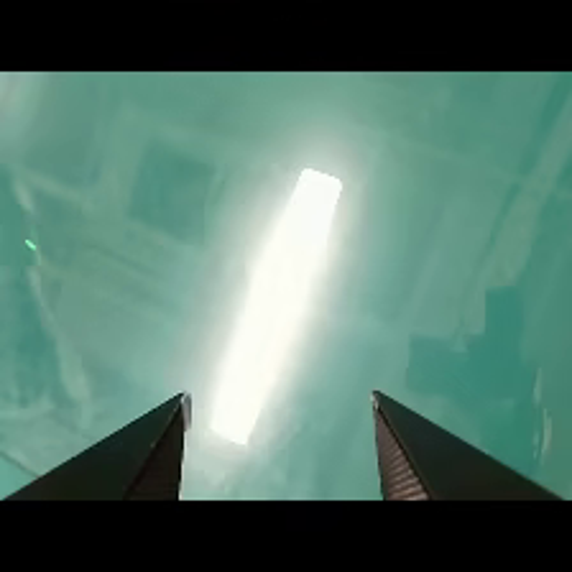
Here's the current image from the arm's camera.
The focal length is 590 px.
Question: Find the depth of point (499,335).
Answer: 33.0 cm from the camera.

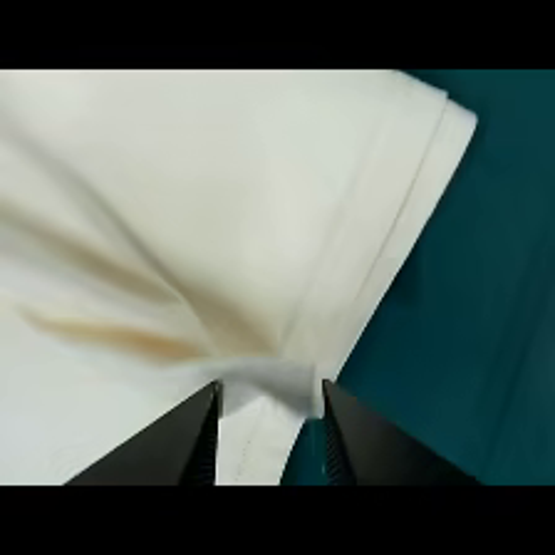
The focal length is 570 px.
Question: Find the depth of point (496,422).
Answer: 23.8 cm from the camera.

